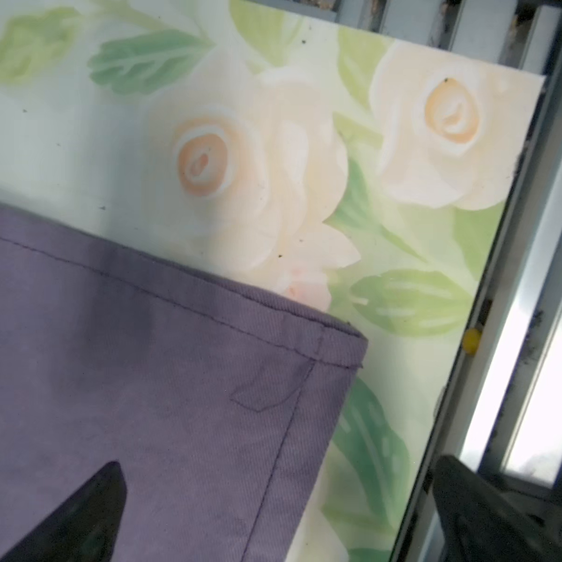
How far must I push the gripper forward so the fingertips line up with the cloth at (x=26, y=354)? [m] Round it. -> It's 0.05 m.
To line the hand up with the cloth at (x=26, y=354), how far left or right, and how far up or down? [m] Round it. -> 0.11 m to the left and 0.00 m up to line up with the cloth at (x=26, y=354).
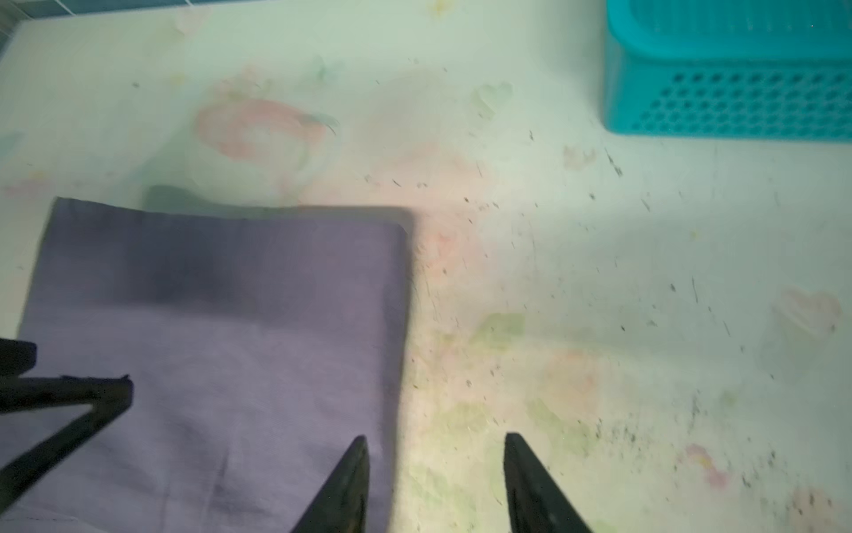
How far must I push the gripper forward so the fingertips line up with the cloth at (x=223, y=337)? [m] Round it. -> It's 0.13 m.
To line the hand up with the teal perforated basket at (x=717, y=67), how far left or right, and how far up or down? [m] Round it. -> 0.17 m to the right and 0.11 m up to line up with the teal perforated basket at (x=717, y=67).
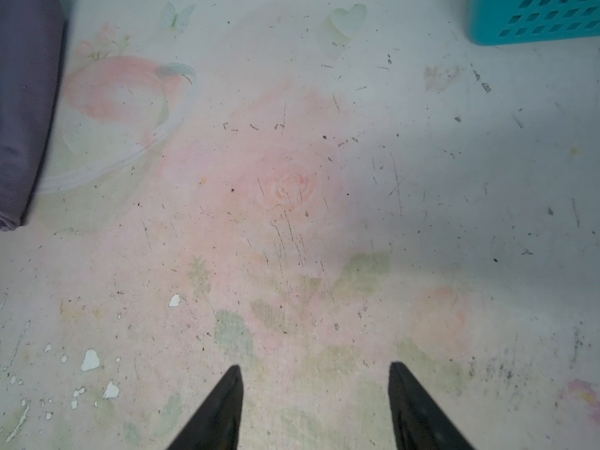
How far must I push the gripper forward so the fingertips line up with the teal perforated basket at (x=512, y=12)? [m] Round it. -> It's 0.15 m.
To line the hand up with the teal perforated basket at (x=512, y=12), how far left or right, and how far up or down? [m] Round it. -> 0.13 m to the right and 0.13 m up to line up with the teal perforated basket at (x=512, y=12).
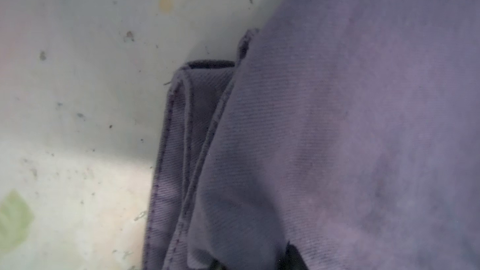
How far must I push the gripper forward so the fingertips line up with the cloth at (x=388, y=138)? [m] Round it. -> It's 0.04 m.
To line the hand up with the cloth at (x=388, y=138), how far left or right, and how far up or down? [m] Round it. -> 0.07 m to the right and 0.03 m up to line up with the cloth at (x=388, y=138).
